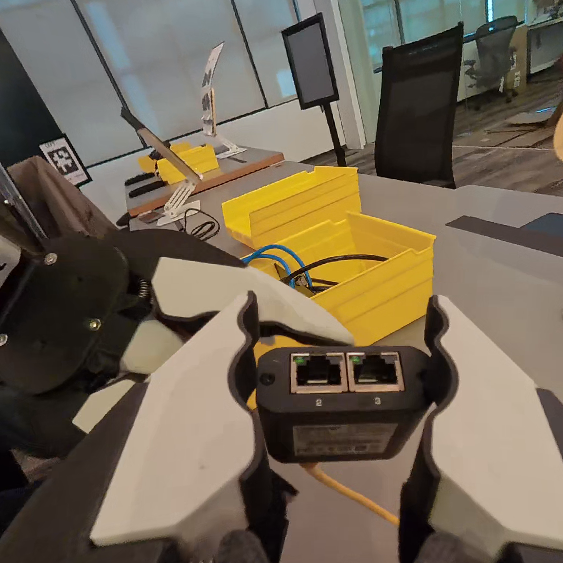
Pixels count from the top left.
Taking 1 m as the threshold, is point 466,205 beyond it from the camera?
Answer: No.
ok so point 536,424 and point 500,135, which one is further away from the camera in this shot
Answer: point 500,135
Compute the depth of point 501,162 in camera coordinates. Use m. Just the number.
Answer: 3.16
